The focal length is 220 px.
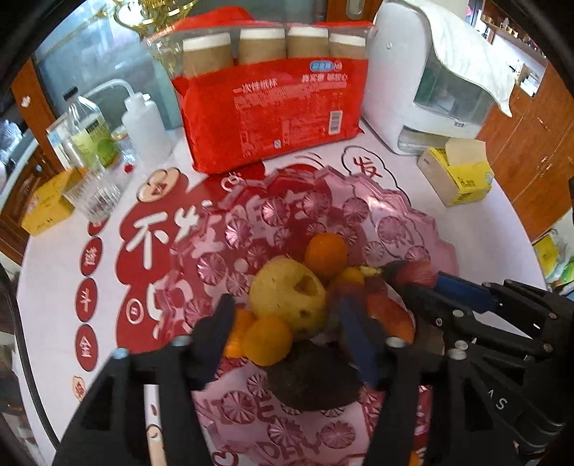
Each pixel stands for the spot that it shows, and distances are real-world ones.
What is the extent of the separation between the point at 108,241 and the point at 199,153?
0.185 meters

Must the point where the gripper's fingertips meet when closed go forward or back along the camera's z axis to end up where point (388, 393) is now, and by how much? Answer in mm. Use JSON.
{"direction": "back", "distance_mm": 78}

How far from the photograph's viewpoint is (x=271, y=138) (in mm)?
279

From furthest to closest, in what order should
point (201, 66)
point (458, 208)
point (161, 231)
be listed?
1. point (458, 208)
2. point (161, 231)
3. point (201, 66)

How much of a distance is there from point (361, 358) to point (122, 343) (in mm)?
254

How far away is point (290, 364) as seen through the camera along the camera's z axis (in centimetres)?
13.6

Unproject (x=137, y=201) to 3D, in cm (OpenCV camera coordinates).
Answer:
(-22.7, -6.4, 27.9)

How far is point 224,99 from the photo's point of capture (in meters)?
0.204

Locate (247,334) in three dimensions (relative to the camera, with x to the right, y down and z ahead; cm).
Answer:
(-2.5, 6.0, 13.5)

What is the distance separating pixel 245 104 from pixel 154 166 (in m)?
0.205

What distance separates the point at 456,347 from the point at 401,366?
36 millimetres

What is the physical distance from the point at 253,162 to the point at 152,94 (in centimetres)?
29.3

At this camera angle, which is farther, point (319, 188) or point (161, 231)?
point (161, 231)

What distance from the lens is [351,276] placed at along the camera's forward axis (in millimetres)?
200

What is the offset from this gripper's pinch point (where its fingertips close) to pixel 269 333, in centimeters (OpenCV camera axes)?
(-1.0, 2.4, 0.3)

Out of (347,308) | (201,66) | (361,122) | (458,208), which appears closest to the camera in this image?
(347,308)

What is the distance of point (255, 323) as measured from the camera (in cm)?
14.1

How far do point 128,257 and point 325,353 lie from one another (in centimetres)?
25.9

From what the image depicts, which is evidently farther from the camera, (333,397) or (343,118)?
(343,118)

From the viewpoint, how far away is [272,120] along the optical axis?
0.255 m

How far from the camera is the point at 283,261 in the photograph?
181mm

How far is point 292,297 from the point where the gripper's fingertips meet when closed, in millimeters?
30

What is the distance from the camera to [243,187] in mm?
202

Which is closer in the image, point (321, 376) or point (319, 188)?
point (321, 376)

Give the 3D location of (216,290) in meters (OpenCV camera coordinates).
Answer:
(-0.062, 0.043, 0.189)

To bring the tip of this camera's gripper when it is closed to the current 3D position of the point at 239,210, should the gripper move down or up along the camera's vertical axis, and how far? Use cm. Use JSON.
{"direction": "up", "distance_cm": 6.6}

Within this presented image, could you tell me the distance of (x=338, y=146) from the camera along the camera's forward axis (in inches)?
13.37
